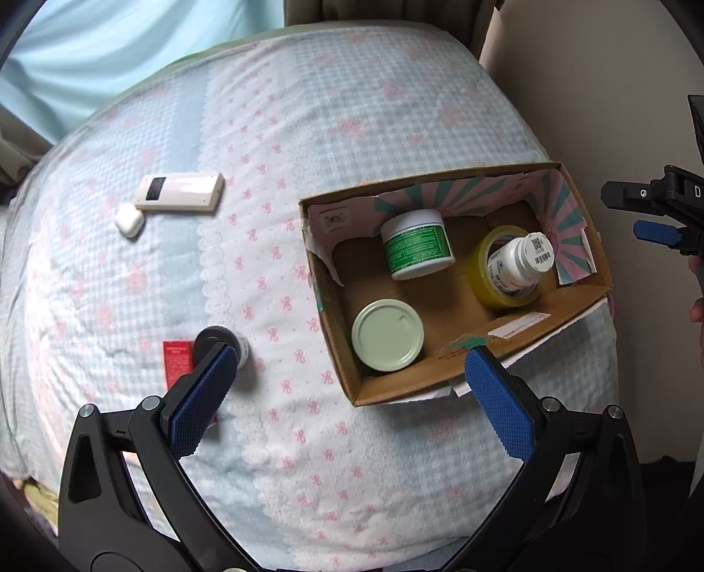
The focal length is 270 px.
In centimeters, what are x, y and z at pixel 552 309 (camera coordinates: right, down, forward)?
(21.5, 3.9, 23.3)

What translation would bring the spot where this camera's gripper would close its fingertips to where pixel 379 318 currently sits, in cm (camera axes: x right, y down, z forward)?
(2.5, 0.8, 12.3)

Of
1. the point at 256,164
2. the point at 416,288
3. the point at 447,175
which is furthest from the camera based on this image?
the point at 256,164

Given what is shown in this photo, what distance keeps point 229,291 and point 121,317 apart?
0.654 ft

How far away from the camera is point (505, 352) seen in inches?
7.56

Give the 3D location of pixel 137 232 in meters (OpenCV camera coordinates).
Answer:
(-0.335, -0.064, 0.322)

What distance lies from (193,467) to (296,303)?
0.883ft

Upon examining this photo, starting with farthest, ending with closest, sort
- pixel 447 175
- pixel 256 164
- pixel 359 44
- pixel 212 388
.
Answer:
pixel 359 44 → pixel 256 164 → pixel 447 175 → pixel 212 388

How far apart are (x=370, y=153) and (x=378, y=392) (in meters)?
0.297

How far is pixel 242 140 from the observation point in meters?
0.355

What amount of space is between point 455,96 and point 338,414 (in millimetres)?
524

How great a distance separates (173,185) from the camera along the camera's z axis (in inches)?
12.59

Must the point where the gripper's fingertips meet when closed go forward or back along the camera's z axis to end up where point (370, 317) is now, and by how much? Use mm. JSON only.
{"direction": "forward", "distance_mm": 123}

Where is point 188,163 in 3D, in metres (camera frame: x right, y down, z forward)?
(-0.262, -0.175, 0.349)

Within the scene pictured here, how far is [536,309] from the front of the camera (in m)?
0.257

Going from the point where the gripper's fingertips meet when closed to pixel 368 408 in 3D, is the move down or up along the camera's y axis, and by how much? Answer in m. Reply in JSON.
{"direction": "down", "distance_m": 0.112}

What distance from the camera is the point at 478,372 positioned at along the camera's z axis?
0.099 metres

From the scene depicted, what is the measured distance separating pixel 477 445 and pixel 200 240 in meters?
0.437

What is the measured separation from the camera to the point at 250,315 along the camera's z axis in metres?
0.300

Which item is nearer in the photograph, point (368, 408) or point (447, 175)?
point (447, 175)

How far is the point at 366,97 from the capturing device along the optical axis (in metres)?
0.374

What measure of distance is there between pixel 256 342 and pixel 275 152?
257mm

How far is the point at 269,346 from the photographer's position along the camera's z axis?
294mm

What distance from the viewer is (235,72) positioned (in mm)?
396

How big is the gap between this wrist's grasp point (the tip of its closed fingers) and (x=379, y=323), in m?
0.125

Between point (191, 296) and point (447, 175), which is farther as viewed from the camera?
point (191, 296)

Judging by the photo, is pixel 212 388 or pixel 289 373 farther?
pixel 289 373
